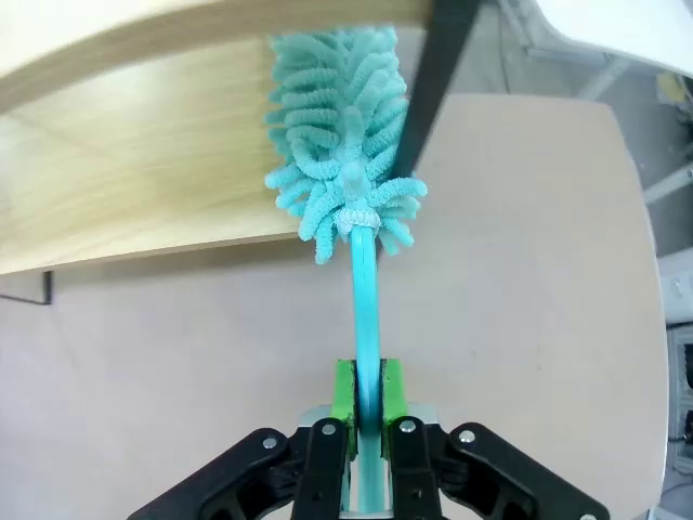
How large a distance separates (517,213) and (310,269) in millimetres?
223

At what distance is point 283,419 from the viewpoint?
14.75 inches

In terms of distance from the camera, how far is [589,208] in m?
0.371

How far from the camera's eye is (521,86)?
4.163 feet

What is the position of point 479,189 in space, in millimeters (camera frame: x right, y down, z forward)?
(151, -86, 390)

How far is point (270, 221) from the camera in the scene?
9.70 inches

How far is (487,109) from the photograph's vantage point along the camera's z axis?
1.327ft

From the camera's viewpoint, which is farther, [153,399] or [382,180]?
[153,399]

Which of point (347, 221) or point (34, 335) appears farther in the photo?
point (34, 335)

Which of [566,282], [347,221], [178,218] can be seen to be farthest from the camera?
[566,282]

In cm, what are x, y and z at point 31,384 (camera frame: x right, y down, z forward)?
(-41.8, 15.5, 41.4)

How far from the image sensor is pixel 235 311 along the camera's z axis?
1.309ft

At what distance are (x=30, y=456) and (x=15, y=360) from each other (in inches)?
5.61

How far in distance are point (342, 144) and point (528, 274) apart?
301 mm

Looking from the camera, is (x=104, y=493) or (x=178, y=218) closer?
(x=178, y=218)

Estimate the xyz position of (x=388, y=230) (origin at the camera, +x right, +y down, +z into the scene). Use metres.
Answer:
(0.021, -0.016, 0.155)

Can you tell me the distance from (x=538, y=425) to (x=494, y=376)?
0.074 metres

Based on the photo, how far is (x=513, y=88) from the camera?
50.06 inches

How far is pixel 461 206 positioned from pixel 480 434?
329mm

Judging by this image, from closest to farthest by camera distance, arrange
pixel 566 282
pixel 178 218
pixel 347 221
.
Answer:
pixel 347 221 < pixel 178 218 < pixel 566 282

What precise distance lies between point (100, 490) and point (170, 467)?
12.7 centimetres

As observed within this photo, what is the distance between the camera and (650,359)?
33.7 centimetres

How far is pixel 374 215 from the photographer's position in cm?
14.6
